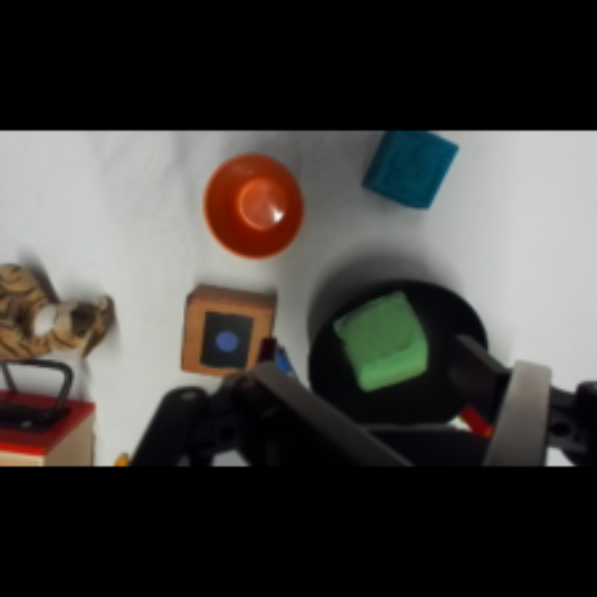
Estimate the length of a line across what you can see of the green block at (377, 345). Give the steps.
Actual size ≈ 8.1 cm
Endpoints: (349, 358), (422, 326)
Size in pixels = √((422 − 349)² + (358 − 326)²) = 80 px
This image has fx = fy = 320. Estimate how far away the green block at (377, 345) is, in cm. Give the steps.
Depth = focal length × actual size / size in pixels = 320 × 8.1 / 80 = 32.4 cm
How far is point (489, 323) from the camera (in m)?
0.368
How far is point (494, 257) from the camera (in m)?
0.346
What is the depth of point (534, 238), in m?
0.340
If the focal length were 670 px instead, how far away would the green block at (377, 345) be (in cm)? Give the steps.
Depth = focal length × actual size / size in pixels = 670 × 8.1 / 80 = 67.8 cm
